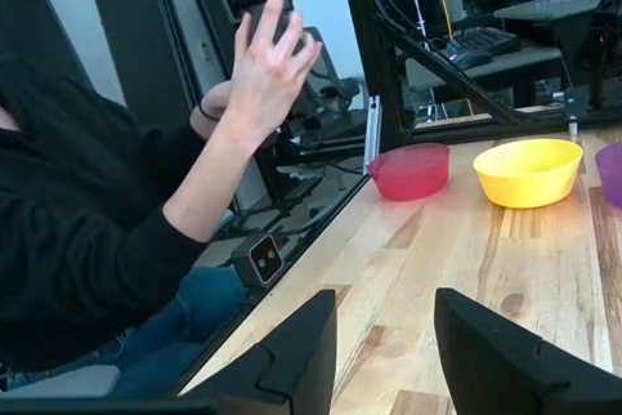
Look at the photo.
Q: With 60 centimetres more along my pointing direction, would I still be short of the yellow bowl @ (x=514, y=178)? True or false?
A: false
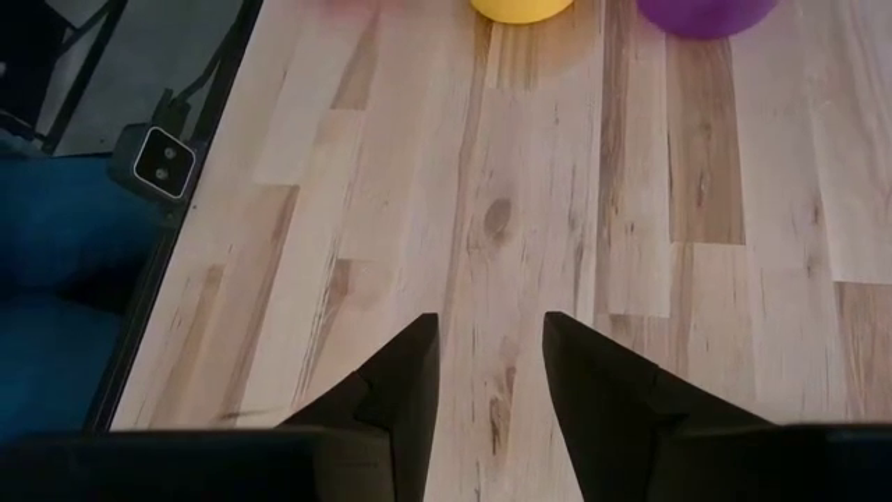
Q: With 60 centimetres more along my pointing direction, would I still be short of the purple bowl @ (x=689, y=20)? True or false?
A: false
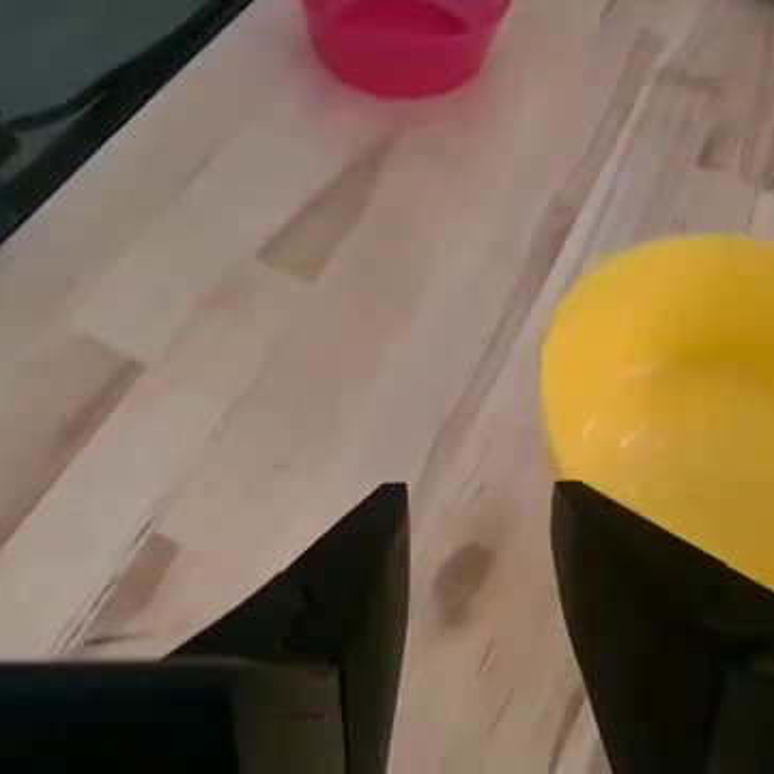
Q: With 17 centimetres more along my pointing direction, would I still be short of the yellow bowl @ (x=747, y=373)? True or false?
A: false
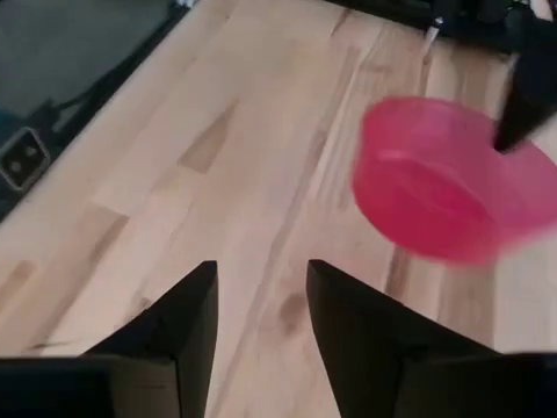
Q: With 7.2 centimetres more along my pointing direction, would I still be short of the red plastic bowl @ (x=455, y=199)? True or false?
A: true
